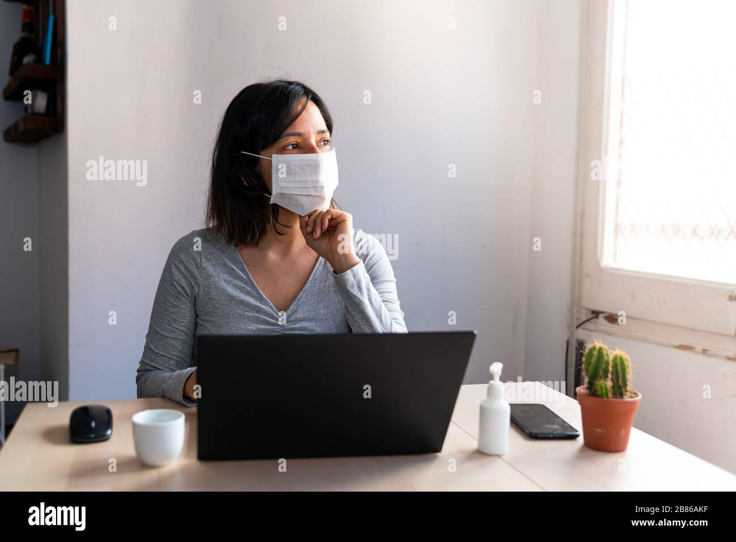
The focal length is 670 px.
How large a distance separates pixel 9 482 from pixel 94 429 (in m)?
0.19

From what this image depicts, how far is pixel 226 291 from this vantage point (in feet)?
5.46

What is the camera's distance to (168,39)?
7.37ft

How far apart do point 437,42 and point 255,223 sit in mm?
1282

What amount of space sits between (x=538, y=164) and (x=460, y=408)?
1.59 metres

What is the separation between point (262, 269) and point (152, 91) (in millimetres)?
905

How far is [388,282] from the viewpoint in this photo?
182 centimetres

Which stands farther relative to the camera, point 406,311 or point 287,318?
point 406,311

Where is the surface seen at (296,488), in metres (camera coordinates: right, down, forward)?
(-0.10, 0.32, 0.97)

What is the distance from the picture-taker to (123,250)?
7.38 ft

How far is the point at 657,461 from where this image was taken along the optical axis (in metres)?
1.12

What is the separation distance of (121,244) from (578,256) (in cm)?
165

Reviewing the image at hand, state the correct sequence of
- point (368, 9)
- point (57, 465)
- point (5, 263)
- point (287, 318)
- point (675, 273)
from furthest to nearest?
1. point (5, 263)
2. point (368, 9)
3. point (675, 273)
4. point (287, 318)
5. point (57, 465)

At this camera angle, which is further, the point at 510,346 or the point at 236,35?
the point at 510,346

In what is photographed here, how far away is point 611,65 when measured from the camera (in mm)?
2371

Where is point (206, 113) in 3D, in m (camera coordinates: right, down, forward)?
(-0.56, -0.55, 2.33)

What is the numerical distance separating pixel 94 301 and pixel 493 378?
1.54m

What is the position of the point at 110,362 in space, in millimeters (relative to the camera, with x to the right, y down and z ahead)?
(-873, 309, 2264)

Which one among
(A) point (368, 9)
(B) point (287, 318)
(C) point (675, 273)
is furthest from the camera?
(A) point (368, 9)

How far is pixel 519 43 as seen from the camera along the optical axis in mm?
2715

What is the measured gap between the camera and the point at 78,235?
86.2 inches

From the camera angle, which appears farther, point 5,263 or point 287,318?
point 5,263

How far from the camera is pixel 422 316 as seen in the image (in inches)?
106
